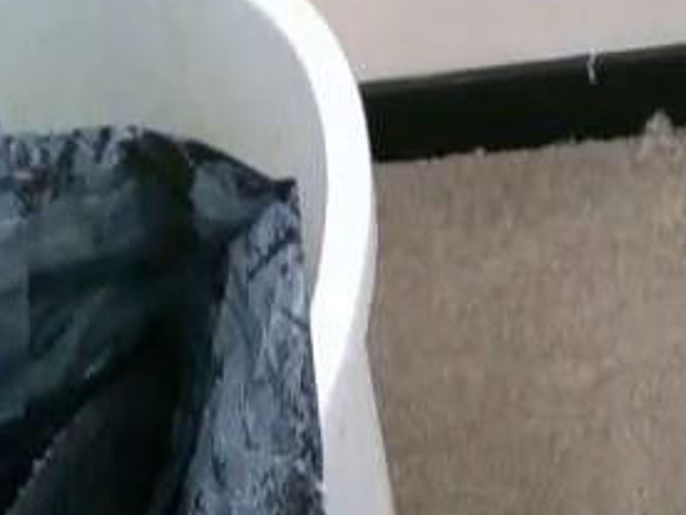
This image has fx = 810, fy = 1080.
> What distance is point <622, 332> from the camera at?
The depth is 491mm.
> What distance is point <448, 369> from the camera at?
The depth is 509mm.
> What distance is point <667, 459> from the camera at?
The depth is 433mm.
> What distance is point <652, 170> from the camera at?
The depth is 563mm.
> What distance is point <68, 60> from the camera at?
The depth is 312mm.
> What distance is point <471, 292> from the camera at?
The depth is 542mm.
